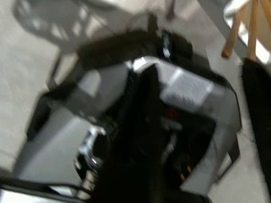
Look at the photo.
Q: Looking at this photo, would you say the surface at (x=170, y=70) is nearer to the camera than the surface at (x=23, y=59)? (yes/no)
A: Yes
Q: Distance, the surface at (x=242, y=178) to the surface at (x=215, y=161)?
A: 49.6 centimeters
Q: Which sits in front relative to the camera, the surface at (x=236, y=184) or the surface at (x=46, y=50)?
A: The surface at (x=46, y=50)
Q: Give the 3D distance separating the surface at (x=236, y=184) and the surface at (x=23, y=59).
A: 99.1 centimeters
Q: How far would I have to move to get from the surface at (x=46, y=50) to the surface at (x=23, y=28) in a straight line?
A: 8.6 centimeters
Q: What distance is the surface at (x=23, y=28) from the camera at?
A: 88.3 centimeters
